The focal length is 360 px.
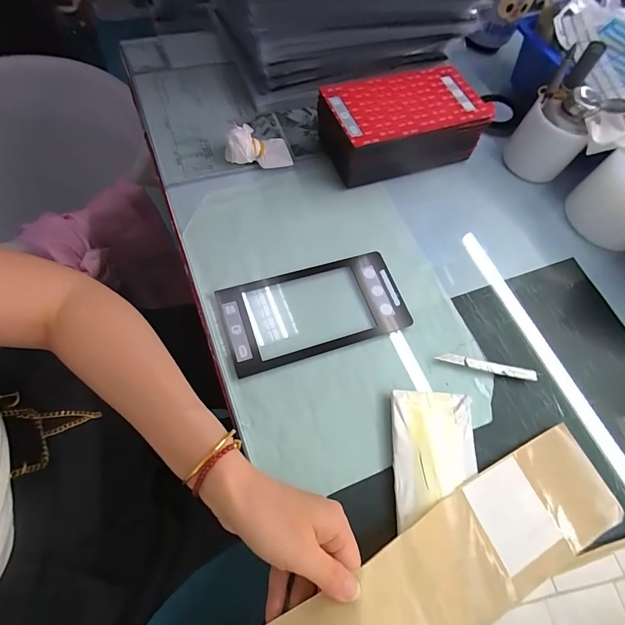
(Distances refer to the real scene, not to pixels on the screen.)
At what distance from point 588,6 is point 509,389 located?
584 mm

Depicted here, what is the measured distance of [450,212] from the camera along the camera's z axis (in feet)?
1.833

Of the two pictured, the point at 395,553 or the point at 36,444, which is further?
the point at 36,444

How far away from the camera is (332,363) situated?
37.2cm

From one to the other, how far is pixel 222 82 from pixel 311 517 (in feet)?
1.895

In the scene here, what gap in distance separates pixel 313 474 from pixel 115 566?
0.799 ft

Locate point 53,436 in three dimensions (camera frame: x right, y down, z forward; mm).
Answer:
(-277, 132, 384)

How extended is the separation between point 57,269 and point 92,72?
0.771 metres

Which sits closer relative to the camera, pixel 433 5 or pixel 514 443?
pixel 514 443

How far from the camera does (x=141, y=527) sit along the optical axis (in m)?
0.398

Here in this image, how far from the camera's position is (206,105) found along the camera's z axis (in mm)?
494

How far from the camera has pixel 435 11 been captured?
1.591ft

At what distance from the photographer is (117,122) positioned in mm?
868

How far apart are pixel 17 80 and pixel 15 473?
3.086ft

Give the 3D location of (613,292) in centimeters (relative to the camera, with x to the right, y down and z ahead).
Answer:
(43.6, -2.9, 52.0)

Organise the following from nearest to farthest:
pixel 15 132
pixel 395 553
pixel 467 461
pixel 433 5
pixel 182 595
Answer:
pixel 395 553 → pixel 467 461 → pixel 433 5 → pixel 182 595 → pixel 15 132

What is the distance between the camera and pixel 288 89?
0.499 meters

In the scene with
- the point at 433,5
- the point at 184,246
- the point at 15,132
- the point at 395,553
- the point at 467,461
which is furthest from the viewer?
the point at 15,132

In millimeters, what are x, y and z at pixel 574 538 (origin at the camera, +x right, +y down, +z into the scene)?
(237, 205, 324)

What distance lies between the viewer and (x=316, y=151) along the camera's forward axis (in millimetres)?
500

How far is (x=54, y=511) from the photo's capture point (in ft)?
1.222

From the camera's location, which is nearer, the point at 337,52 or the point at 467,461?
the point at 467,461

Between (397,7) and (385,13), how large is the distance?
0.015 metres
